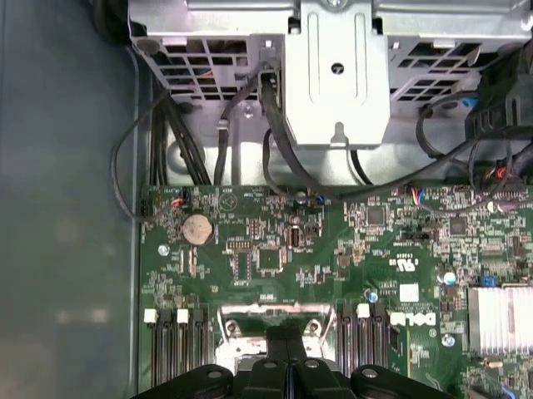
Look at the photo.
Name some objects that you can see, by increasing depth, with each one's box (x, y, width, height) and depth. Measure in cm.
black cable: [262, 79, 271, 123], 15.9 cm
black cable: [110, 91, 62, 133], 18.8 cm
silver heat sink: [468, 287, 65, 68], 21.8 cm
black memory slot: [178, 324, 10, 51], 21.9 cm
black memory slot: [150, 325, 8, 62], 21.9 cm
black memory slot: [158, 325, 11, 60], 21.9 cm
black memory slot: [373, 317, 15, 50], 21.9 cm
black memory slot: [357, 318, 12, 49], 22.1 cm
black memory slot: [345, 310, 15, 67], 22.1 cm
black memory slot: [336, 313, 10, 62], 22.2 cm
black cable: [416, 91, 62, 78], 22.3 cm
green circuit board: [139, 186, 394, 212], 22.7 cm
black cable: [351, 150, 23, 35], 23.5 cm
black cable: [162, 96, 49, 89], 24.0 cm
black cable: [158, 120, 11, 65], 24.4 cm
black cable: [214, 76, 44, 109], 24.5 cm

